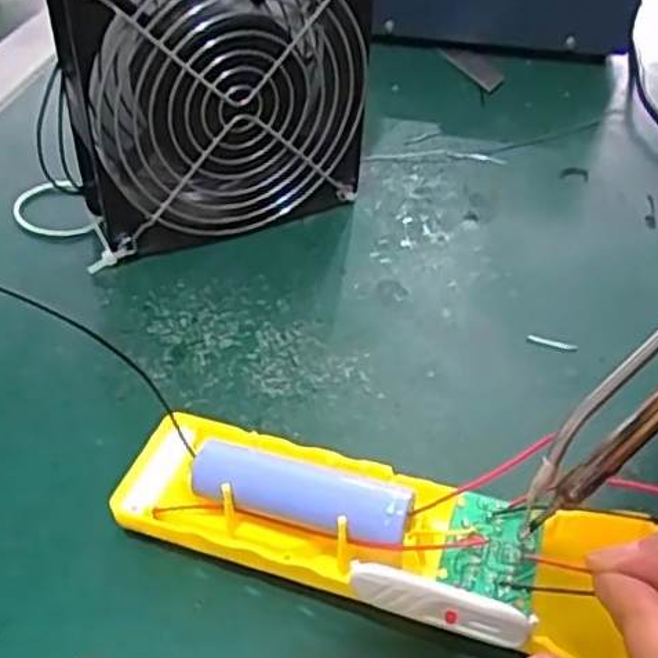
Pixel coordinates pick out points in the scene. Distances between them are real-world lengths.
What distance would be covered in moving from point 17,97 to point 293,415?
0.891ft

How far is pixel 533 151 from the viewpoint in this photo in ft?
1.423

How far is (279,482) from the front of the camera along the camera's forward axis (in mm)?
239

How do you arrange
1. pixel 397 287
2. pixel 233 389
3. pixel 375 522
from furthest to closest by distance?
pixel 397 287
pixel 233 389
pixel 375 522

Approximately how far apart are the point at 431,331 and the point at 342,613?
12.9 cm

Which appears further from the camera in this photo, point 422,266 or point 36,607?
point 422,266

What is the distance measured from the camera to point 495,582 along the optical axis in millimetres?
218

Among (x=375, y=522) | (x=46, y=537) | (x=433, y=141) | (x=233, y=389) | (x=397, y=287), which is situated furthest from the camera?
(x=433, y=141)

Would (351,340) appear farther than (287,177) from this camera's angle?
No

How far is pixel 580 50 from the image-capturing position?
49.5 cm

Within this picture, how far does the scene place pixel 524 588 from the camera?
21.6 centimetres

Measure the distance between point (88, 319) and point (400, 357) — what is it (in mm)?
127

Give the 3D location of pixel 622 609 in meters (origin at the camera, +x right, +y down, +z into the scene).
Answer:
(0.071, 0.068, 0.195)

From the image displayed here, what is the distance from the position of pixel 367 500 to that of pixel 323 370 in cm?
8.8

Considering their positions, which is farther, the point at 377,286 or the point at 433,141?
the point at 433,141

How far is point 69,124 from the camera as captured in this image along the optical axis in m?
0.352

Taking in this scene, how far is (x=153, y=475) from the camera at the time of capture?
251 mm

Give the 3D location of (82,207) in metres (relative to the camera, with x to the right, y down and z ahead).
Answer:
(-0.110, -0.054, 0.366)

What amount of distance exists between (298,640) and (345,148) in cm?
22.0

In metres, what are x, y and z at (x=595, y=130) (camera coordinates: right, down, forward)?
(0.144, -0.107, 0.450)

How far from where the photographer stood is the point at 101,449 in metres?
0.278

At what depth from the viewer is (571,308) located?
13.33 inches

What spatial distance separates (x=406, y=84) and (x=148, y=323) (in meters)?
0.238
